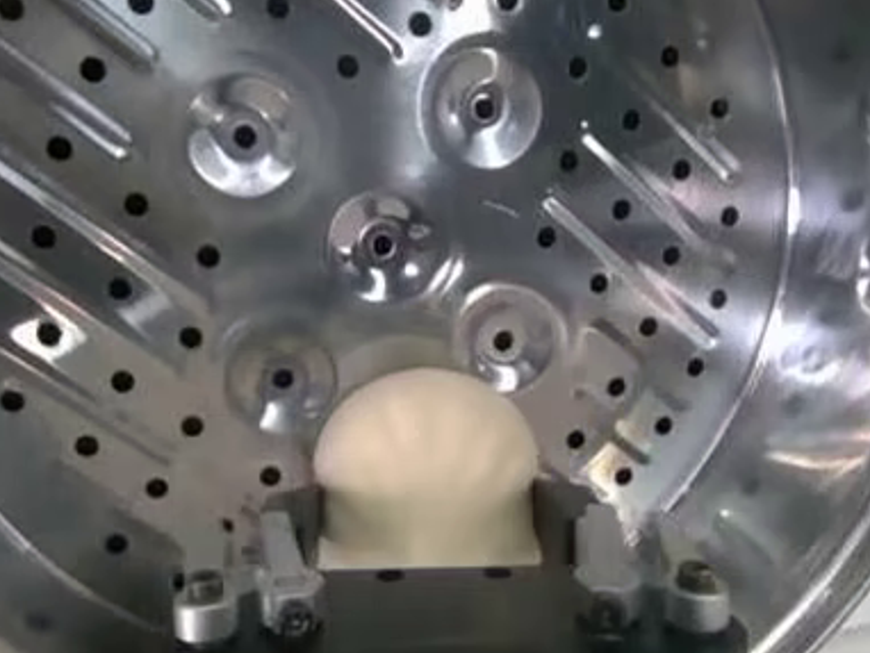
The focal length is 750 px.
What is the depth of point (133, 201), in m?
0.21
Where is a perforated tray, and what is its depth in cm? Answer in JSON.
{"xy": [133, 251], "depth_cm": 21.5}
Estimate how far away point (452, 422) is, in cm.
23.1
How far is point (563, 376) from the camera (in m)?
0.25
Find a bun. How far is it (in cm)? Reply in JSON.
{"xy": [417, 444], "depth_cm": 23.0}
